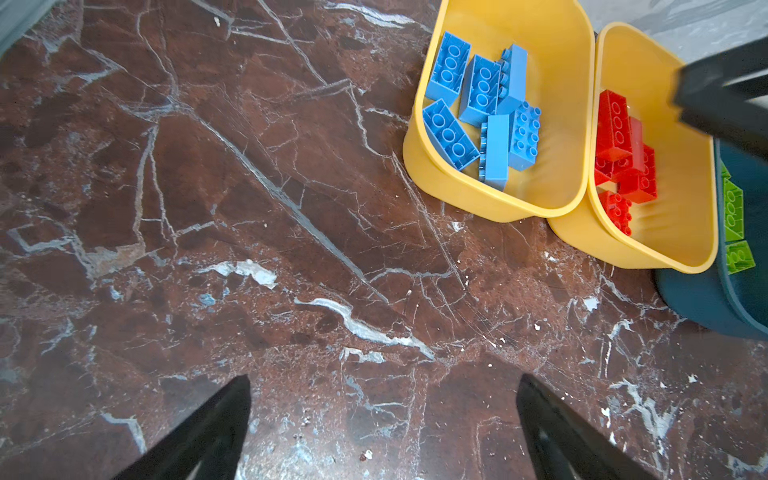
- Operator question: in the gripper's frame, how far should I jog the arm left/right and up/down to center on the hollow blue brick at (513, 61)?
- Right by 141 millimeters / up by 117 millimeters.
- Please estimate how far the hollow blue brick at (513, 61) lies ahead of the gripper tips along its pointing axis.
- 267 millimeters.
